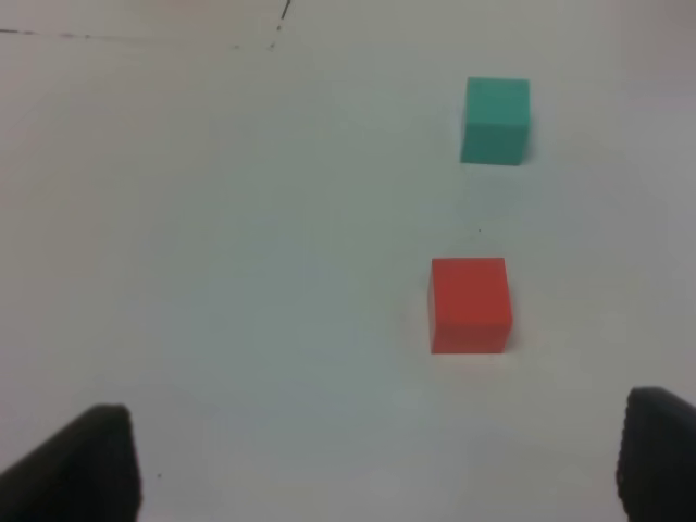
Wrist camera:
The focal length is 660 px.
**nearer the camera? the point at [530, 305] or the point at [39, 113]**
The point at [530, 305].

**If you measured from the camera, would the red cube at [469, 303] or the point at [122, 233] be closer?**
Closer: the red cube at [469, 303]

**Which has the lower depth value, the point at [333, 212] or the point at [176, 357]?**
The point at [176, 357], it seems.

